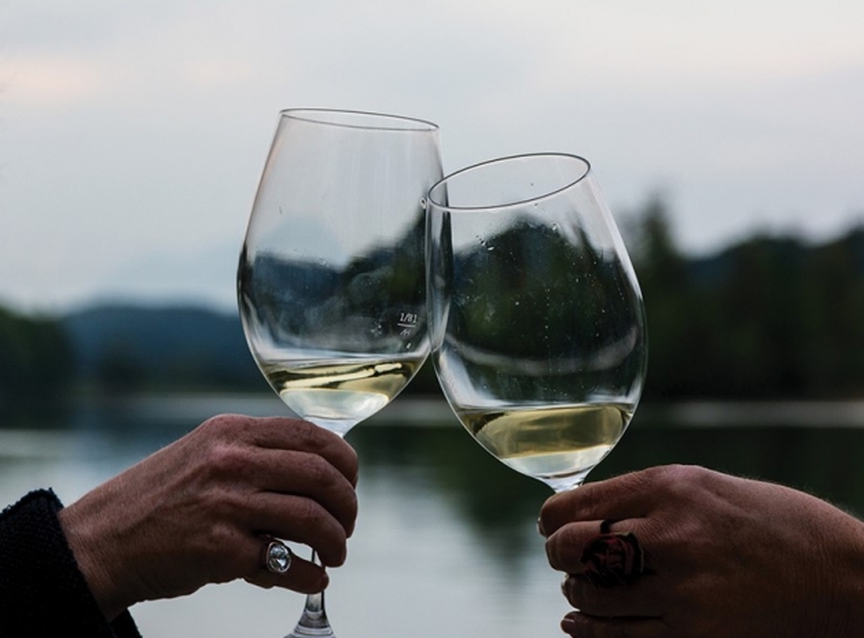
gripper aperture needed for the wine glass at [535, 313]? A rough figure will do.
Answer: About 8 cm.
More than 4 cm wide: is that true of the dark stone ring at [613, 557]? Reply YES or NO.
Answer: NO.
How long is the glass rim at [503, 161] from one end to the other? A rough figure will do.
Answer: About 6 cm.
